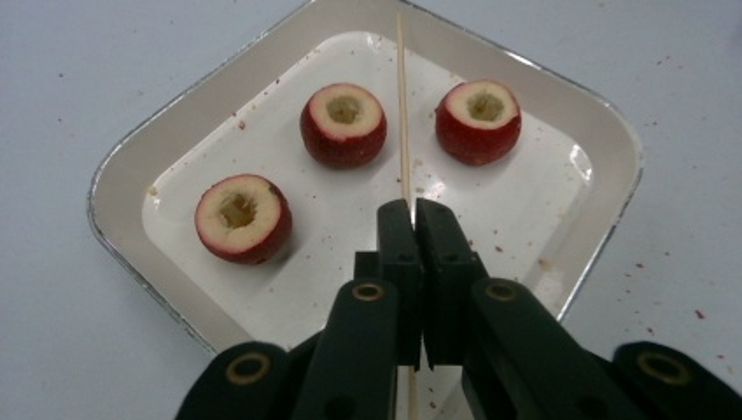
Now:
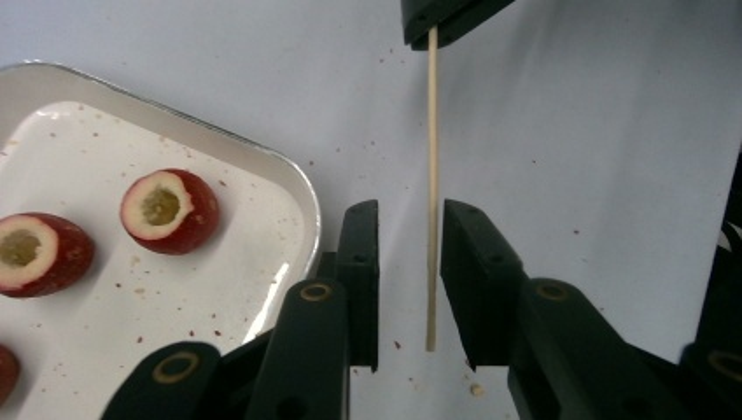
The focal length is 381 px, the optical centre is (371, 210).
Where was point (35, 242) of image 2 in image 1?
[354, 111]
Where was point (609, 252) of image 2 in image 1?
out of view
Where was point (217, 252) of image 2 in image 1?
[502, 176]
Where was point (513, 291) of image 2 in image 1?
on the gripper
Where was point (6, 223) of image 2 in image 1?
[337, 86]
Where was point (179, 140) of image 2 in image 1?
[471, 78]
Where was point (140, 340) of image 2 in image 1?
hidden
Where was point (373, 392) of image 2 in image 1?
hidden
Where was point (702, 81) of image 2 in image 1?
out of view
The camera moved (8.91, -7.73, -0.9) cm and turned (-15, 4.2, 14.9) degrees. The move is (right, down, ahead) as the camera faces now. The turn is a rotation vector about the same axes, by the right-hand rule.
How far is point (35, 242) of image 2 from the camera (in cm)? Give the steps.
Same point in image 1: (354, 111)
Lens distortion: small
Corrected for the turn = (354, 111) rotated by (15, -4.2, -14.9) degrees = (281, 7)
Disparity in x = 281 - 35 = 246 px
Pixels from centre = 281 - 371 = -90 px
Depth = (focal length × move right - pixels from centre × move ahead) / disparity = (381 × 8.91 - (-90) × (-0.9)) / 246 = (3394.71 - 81) / 246 = 3313.71 / 246 = 13.5 cm
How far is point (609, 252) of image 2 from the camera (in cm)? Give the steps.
Same point in image 1: out of view, so can't triangulate
Estimated depth ≈ 14.5 cm
